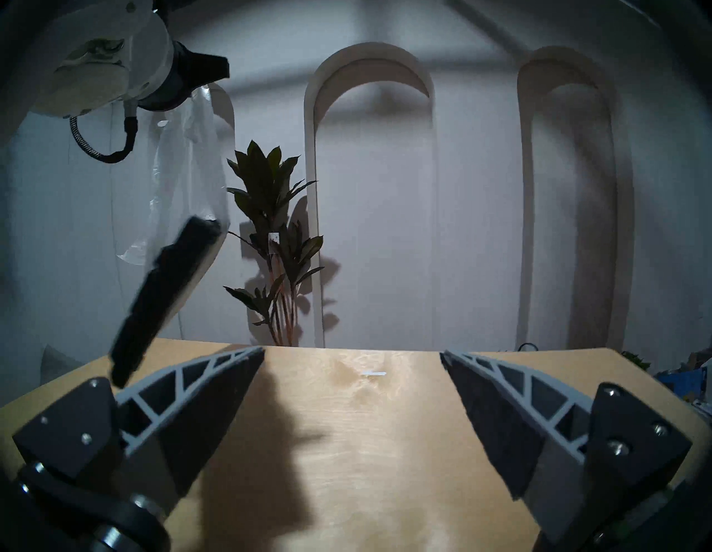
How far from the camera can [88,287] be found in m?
1.70

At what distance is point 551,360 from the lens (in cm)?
50.5

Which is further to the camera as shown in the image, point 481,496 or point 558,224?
point 558,224

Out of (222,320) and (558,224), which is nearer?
(558,224)

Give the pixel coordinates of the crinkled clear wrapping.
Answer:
(185, 161)

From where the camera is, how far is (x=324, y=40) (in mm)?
1508

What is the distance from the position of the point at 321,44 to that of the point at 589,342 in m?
2.72

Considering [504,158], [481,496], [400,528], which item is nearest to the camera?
[400,528]

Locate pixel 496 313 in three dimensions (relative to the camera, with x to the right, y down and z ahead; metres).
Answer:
(0.887, 0.234, 1.606)

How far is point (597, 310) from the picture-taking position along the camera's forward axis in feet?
5.42

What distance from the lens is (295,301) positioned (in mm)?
1798

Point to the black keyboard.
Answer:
(161,297)

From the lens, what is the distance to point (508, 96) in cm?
139.4

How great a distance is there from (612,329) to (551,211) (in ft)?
3.12

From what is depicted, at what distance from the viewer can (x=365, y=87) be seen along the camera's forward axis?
1693 millimetres

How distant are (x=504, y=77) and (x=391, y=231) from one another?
1.16 metres

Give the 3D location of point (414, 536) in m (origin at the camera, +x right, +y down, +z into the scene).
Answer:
(0.058, 0.240, 0.208)

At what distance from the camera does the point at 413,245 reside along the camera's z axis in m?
1.80

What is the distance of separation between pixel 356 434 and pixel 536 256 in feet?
6.00
